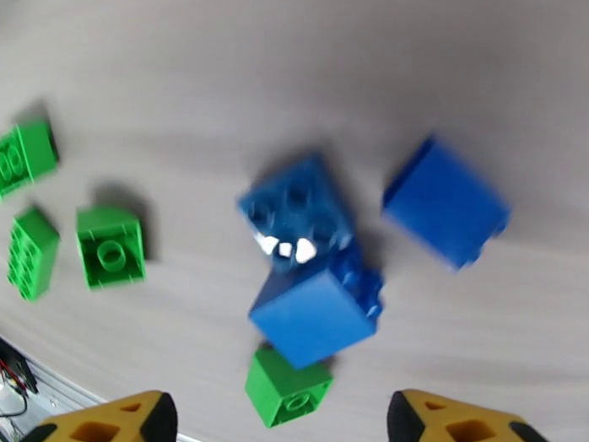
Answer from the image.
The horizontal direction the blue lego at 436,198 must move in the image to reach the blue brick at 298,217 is left.
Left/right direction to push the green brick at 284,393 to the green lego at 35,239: left.
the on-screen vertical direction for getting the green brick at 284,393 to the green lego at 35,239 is up
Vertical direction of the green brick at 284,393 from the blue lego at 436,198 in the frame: down
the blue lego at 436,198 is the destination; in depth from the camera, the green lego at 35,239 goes closer
